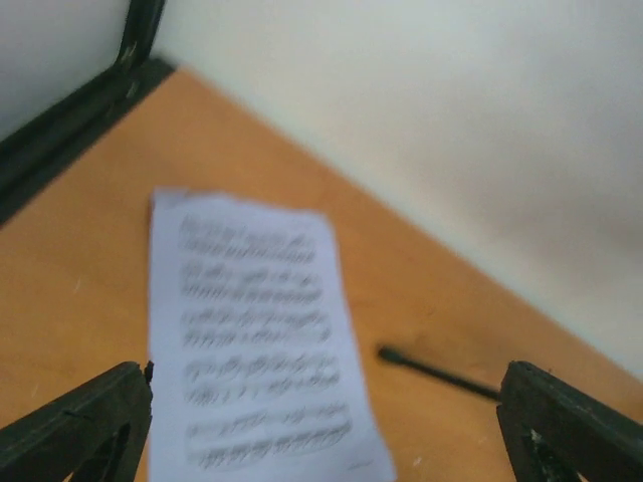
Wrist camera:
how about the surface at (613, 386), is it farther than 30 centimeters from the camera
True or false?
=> true
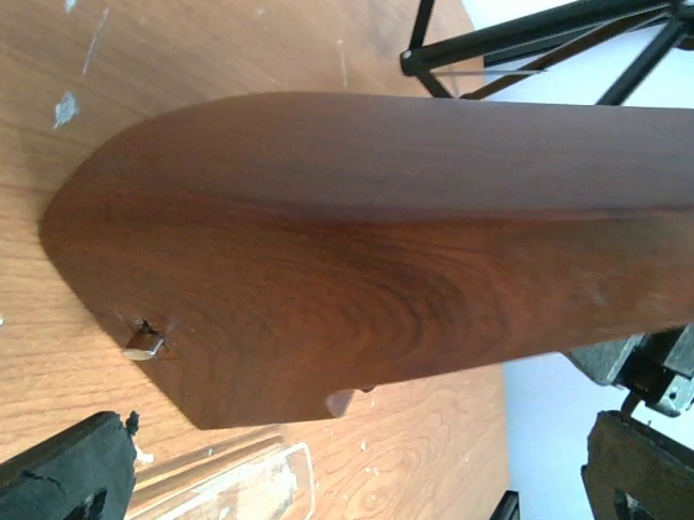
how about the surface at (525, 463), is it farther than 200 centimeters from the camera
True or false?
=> false
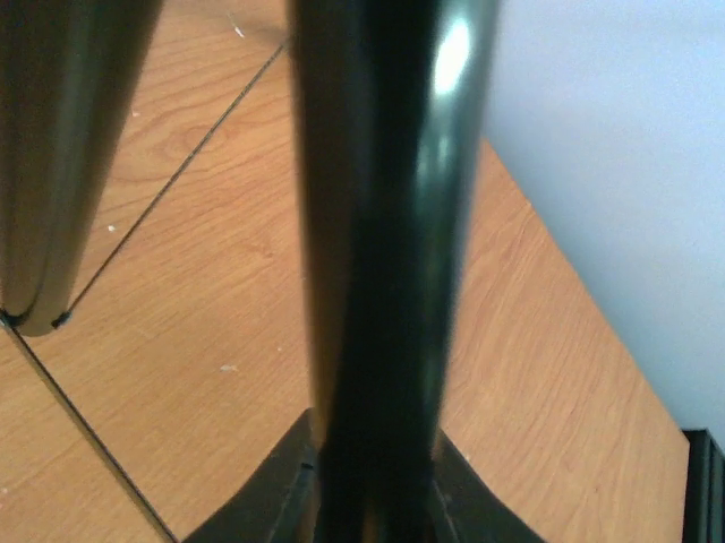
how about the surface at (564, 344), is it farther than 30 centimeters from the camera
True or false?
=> true
